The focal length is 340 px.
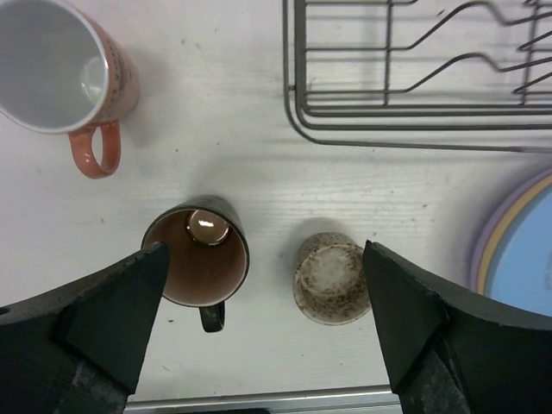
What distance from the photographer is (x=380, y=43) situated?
0.261 m

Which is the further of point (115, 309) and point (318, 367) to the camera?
point (318, 367)

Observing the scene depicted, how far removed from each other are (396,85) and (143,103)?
202 millimetres

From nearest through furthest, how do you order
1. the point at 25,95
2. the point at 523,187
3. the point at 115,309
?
the point at 115,309 < the point at 25,95 < the point at 523,187

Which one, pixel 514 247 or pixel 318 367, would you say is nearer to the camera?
pixel 514 247

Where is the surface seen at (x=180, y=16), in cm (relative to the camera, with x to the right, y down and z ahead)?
(-7.5, -14.4, 24.8)

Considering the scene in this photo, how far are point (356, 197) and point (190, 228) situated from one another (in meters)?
0.144

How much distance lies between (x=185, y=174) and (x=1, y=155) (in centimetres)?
14.5

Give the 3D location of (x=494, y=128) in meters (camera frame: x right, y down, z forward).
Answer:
(0.182, -0.069, 0.284)

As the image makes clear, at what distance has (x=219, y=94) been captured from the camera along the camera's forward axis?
264mm

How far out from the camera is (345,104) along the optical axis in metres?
0.272

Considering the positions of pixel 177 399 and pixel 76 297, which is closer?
pixel 76 297

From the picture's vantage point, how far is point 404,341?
107 millimetres

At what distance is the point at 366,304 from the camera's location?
0.278 metres

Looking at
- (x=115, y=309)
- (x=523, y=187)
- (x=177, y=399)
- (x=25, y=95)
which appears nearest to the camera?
(x=115, y=309)

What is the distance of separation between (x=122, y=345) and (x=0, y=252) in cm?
25.5

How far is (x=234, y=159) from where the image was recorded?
10.90 inches

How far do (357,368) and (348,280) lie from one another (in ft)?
0.333

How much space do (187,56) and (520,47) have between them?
0.872ft

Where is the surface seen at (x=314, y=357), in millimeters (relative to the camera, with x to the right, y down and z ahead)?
(32, 145, 328)

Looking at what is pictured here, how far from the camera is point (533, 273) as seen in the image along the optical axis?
0.296 meters

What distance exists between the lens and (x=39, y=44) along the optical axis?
0.596ft

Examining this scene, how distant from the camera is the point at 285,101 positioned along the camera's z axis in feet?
0.879
